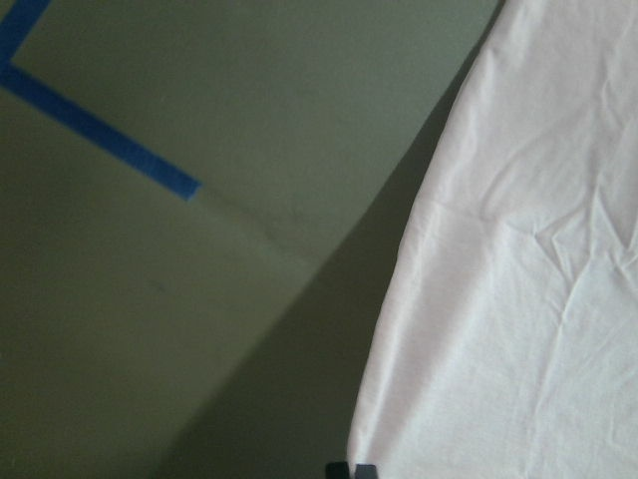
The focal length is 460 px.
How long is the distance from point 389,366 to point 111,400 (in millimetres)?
123

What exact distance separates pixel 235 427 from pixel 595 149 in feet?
0.721

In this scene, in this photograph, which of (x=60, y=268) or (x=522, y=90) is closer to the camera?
(x=60, y=268)

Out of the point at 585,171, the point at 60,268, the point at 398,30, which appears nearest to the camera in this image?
the point at 60,268

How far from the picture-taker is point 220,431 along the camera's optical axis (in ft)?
0.676

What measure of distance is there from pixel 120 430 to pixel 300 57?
178 millimetres

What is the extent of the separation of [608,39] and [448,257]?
137mm

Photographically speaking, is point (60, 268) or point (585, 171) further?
point (585, 171)

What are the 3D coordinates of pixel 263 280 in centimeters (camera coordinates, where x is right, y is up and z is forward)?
(-2.5, -1.7, 20.5)

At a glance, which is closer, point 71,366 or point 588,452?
point 71,366

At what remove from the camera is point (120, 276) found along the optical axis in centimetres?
19.3

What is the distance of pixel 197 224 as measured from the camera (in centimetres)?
19.8

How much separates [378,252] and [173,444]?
0.406 ft

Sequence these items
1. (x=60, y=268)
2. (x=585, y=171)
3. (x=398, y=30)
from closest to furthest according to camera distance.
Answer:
1. (x=60, y=268)
2. (x=398, y=30)
3. (x=585, y=171)

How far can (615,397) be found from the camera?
0.243 metres

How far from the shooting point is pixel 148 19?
0.188m

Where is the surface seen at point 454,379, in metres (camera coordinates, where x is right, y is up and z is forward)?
(0.064, -0.066, 0.222)

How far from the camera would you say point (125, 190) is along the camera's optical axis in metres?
0.191

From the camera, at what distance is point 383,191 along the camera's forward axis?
0.212m

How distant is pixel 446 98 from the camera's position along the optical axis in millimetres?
215

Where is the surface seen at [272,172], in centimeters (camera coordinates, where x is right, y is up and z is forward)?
(-2.0, 3.1, 20.2)

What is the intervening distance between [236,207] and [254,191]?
0.010 metres

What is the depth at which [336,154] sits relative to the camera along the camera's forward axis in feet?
0.679
